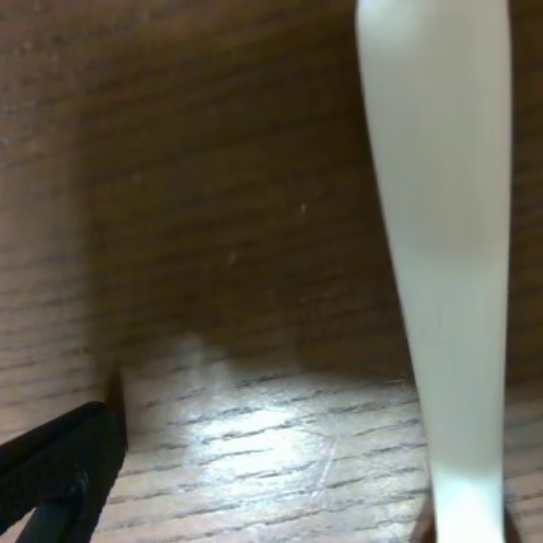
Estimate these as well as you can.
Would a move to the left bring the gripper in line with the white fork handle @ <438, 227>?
no

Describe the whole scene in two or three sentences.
A close-up view shows a brown wood-grain surface with a long, smooth white object, like a utensil handle, running from top to bottom on the right. A black gripper tip enters from the lower left corner. A bright reflection shines on the lower part of the surface, while the area above it is darker.

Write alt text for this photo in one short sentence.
A smooth white handle-like object lies on a dark brown wood-grain surface, with a black gripper tip at the lower left.

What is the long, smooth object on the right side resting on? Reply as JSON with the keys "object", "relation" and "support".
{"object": "long white handle-like object", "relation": "on", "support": "brown wood-grain surface"}

